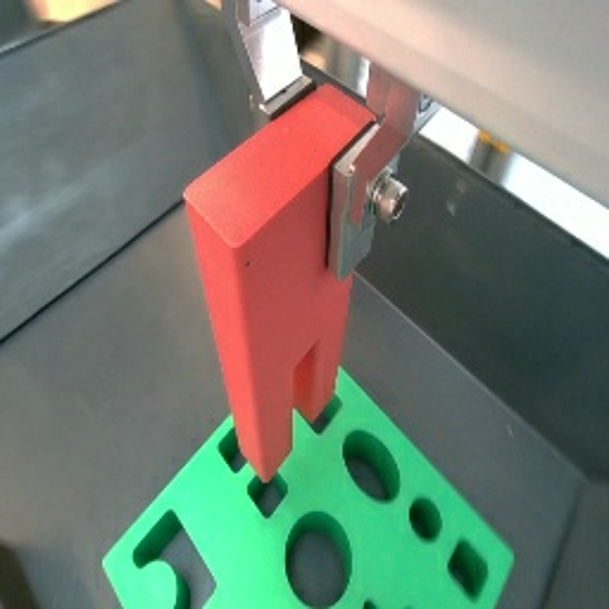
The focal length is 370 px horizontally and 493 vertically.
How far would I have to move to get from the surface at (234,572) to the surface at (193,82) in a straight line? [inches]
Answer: 20.6 inches
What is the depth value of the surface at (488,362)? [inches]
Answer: 15.8 inches
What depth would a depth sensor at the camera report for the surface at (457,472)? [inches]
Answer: 14.5 inches
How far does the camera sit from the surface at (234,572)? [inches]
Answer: 11.0 inches
